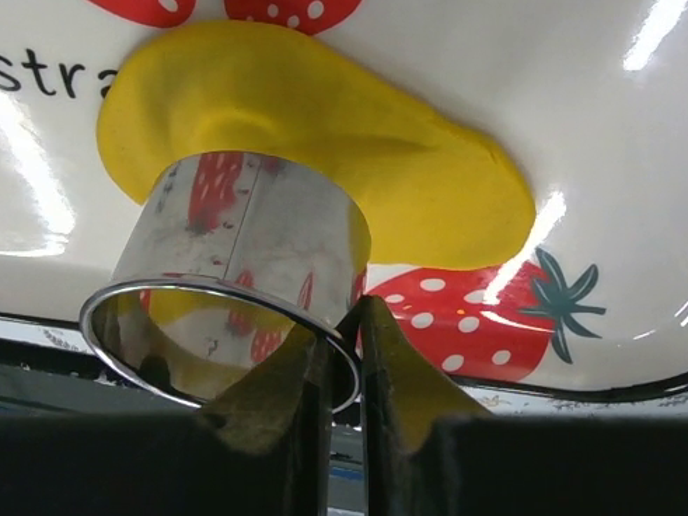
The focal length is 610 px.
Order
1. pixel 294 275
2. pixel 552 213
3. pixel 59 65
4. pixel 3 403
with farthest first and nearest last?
pixel 3 403 → pixel 552 213 → pixel 59 65 → pixel 294 275

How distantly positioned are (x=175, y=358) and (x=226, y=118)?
63 mm

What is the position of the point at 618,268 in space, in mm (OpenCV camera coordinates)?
(87, 3, 190)

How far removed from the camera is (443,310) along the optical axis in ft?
0.712

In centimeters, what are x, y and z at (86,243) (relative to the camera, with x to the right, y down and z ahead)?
(-8.9, -0.5, 20.9)

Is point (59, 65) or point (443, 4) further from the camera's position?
point (59, 65)

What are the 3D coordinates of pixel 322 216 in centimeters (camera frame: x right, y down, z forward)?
(-0.5, -0.9, 13.7)

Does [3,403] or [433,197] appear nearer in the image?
[433,197]

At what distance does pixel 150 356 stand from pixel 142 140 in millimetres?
58

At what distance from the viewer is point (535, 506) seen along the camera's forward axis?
3.1cm

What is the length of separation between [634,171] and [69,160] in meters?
0.161

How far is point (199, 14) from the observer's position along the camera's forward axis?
0.457 feet

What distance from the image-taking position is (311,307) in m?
0.124

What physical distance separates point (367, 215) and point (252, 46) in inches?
2.40

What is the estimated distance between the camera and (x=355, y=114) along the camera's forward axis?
0.502ft

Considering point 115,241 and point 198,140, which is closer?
point 198,140

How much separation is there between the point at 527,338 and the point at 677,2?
12.9 cm

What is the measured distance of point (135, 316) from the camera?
0.154 meters

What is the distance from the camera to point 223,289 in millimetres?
118

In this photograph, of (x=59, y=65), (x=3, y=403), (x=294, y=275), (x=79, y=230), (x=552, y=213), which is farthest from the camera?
(x=3, y=403)

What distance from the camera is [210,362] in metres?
0.160

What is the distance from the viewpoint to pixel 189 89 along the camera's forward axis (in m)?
0.150

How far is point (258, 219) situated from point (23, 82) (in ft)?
0.274
